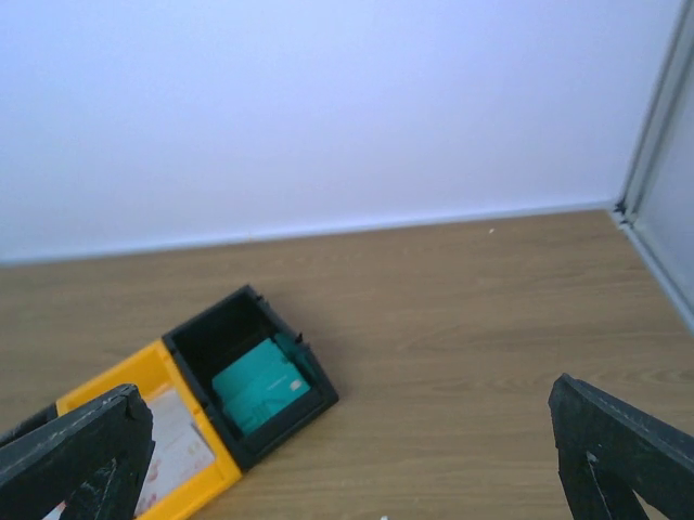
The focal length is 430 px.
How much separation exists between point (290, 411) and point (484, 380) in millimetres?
215

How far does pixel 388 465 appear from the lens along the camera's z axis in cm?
42.1

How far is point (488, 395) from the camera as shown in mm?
457

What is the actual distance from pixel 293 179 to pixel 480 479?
0.476 m

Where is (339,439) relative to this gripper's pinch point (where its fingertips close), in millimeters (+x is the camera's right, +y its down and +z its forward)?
(-10, 156, 353)

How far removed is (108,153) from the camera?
63.7cm

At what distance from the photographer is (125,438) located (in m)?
0.084

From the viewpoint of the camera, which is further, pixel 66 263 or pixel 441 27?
pixel 66 263

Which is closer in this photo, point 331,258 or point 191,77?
point 191,77

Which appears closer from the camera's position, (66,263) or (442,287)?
(442,287)

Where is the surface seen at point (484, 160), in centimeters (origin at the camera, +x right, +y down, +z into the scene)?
(20.2, -15.1, 63.2)

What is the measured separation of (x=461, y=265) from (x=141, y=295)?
498mm

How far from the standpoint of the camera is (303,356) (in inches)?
17.88

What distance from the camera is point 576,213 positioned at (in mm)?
647

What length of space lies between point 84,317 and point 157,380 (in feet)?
0.805

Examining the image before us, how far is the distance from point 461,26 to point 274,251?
41.7 cm

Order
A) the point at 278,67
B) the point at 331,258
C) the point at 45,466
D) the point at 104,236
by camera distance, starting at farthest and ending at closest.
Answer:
the point at 104,236, the point at 331,258, the point at 278,67, the point at 45,466

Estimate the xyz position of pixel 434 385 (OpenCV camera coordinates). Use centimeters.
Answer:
(9.6, 13.9, 47.7)

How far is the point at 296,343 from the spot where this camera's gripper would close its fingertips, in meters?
0.366

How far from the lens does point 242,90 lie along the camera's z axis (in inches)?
22.35

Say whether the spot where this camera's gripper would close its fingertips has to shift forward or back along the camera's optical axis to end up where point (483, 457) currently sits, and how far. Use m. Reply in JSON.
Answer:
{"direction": "forward", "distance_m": 0.316}

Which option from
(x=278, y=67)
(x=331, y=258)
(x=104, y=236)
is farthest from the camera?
(x=104, y=236)

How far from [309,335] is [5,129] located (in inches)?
21.25

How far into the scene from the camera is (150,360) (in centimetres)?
48.3

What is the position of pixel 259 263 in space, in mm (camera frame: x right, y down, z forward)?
(-143, 3, 682)

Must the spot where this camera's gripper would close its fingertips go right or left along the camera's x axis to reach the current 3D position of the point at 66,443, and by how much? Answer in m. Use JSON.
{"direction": "left", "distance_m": 0.046}

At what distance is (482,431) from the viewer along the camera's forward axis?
0.430m
